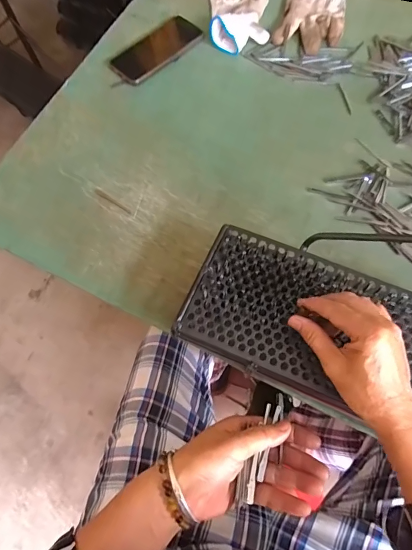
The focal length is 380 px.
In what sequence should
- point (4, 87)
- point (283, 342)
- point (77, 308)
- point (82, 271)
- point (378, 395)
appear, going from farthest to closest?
point (4, 87) → point (77, 308) → point (82, 271) → point (283, 342) → point (378, 395)

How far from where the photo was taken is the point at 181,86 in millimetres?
654

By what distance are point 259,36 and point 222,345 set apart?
1.825 feet

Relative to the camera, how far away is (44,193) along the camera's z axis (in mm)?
566

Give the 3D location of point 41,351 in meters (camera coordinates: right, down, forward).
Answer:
(-0.474, 0.220, 1.105)

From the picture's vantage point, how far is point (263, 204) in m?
0.552

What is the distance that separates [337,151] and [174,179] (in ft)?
0.820

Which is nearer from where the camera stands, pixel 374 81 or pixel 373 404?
pixel 373 404

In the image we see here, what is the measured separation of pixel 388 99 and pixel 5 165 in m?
0.605

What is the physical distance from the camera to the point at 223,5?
705mm

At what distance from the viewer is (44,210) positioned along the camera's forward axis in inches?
21.79

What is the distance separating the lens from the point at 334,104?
23.95 inches

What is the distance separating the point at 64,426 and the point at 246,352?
843 millimetres

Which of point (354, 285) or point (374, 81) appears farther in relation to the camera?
point (374, 81)

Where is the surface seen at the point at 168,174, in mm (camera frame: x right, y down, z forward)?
(-57, -152, 580)

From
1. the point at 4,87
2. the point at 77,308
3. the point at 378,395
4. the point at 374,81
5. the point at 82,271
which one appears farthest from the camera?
the point at 4,87

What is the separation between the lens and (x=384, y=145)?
576 millimetres

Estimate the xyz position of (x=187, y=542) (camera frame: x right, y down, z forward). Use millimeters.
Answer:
(-20, 290, 416)

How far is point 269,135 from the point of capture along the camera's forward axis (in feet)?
1.942

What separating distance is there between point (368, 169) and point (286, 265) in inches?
9.52

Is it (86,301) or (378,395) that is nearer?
(378,395)

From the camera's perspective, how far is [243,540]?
418 mm

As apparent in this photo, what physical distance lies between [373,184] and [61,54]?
146.2cm
